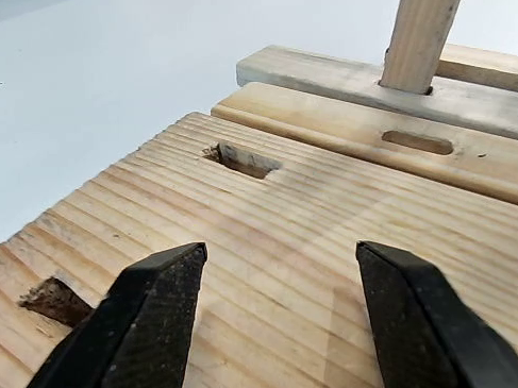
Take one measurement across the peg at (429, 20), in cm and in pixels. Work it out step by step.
Real size ≈ 2.7 cm
Opposite edges: (397, 10), (450, 27)
Apparent size = √((450 - 397)² + (27 - 10)²) = 56 px
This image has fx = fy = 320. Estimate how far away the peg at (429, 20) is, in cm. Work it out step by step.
Distance = focal length · real size / apparent size = 320 · 2.7 / 56 = 15.4 cm
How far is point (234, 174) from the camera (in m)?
0.147
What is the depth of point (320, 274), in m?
0.111
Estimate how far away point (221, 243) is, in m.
0.123
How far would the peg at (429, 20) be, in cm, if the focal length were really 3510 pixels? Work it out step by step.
Distance = focal length · real size / apparent size = 3510 · 2.7 / 56 = 169.2 cm
